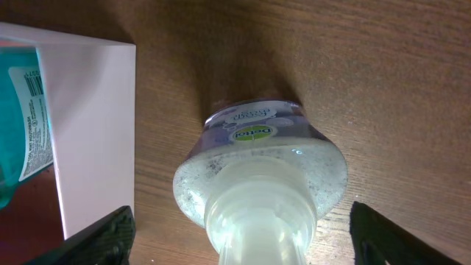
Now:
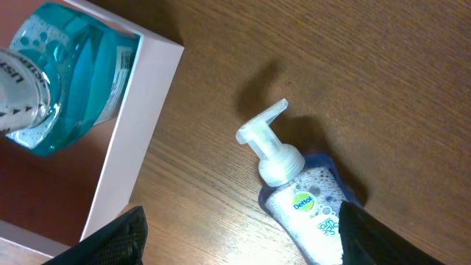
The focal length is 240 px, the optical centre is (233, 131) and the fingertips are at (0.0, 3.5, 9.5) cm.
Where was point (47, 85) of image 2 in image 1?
out of view
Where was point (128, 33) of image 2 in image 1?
[21, 47]
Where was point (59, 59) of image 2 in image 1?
out of view
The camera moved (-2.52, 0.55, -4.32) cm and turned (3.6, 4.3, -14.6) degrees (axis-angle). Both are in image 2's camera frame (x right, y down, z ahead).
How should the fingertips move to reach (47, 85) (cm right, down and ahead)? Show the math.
Same point in image 1: out of view, so can't triangulate
Depth: about 10.1 cm
Right of the camera = (x - centre x) * depth / focal length = (47 - 233) * 10.1 / 240 = -7.8 cm
Down from the camera = (y - centre y) * depth / focal length = (85 - 131) * 10.1 / 240 = -1.9 cm
From the fingertips = (right, down, depth) - fingertips = (-7.8, -1.9, 10.1) - (0.0, 3.5, 9.5) = (-7.8, -5.4, 0.6) cm
If I closed now, would that point be between the fingertips? no
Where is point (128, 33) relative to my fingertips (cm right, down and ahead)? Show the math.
Same point in image 1: (21, 47)
Lens distortion: small
With the camera's turn undone = (21, 47) rotated by (-3.6, -4.3, 14.6) degrees = (22, 4)
Shift in x = 22 - 128 = -106 px
Pixels from centre = 22 - 233 = -211 px
Depth = (focal length * move right - pixels from centre * move ahead) / shift = (240 * (-2.52) - (-211) * (-4.32)) / (-106) = (-604.8 - 911.52) / (-106) = -1516.32 / (-106) = 14.3 cm
Right of the camera = (x - centre x) * depth / focal length = (128 - 233) * 14.3 / 240 = -6.3 cm
Down from the camera = (y - centre y) * depth / focal length = (33 - 131) * 14.3 / 240 = -5.8 cm
From the fingertips = (right, down, depth) - fingertips = (-6.3, -5.8, 14.3) - (0.0, 3.5, 9.5) = (-6.3, -9.3, 4.8) cm
If I closed now, would that point be between the fingertips? no
